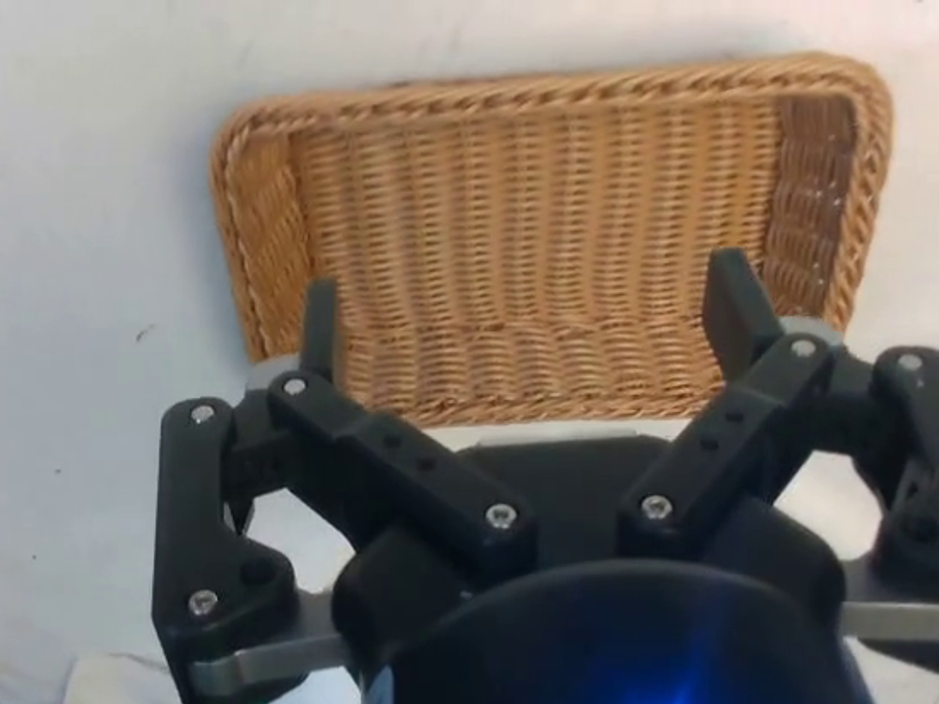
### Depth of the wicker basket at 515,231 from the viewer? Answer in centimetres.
53.6

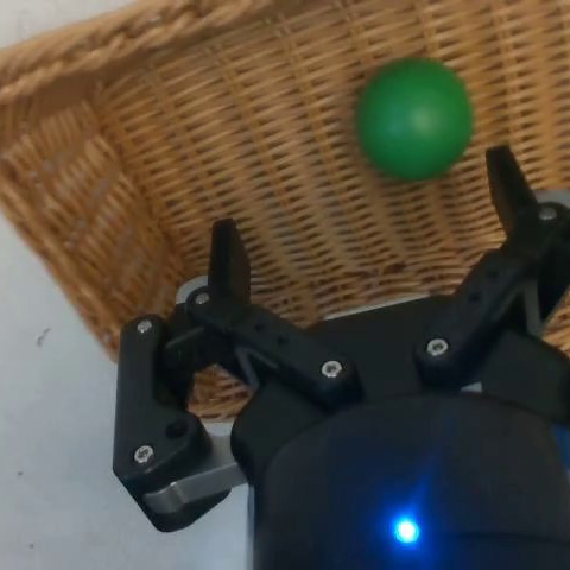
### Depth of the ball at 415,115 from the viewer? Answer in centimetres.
26.0

